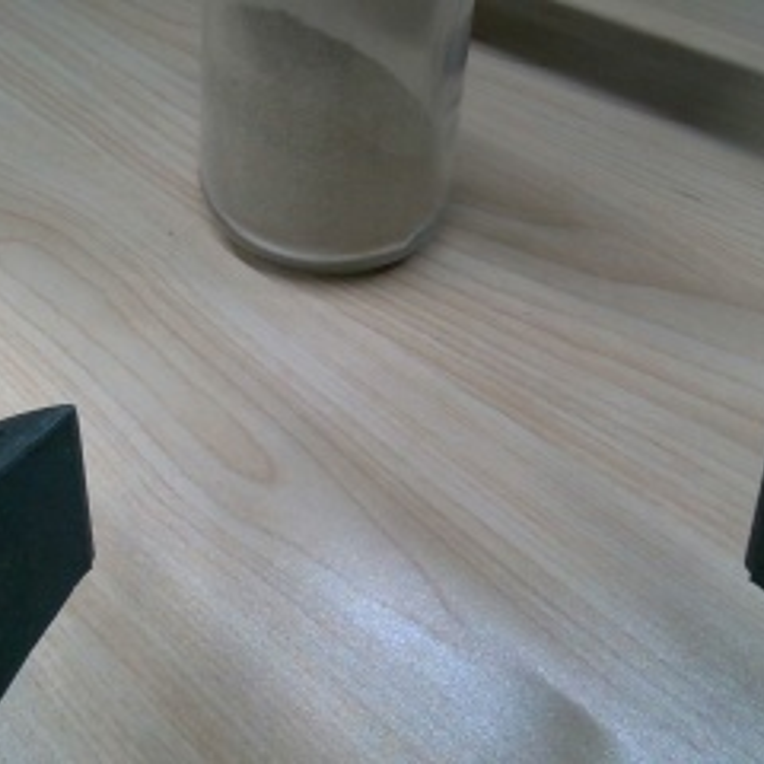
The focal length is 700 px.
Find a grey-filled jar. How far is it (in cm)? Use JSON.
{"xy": [335, 135], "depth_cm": 15.2}
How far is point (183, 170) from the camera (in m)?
0.201
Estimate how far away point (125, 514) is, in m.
0.127
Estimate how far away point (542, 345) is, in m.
0.166
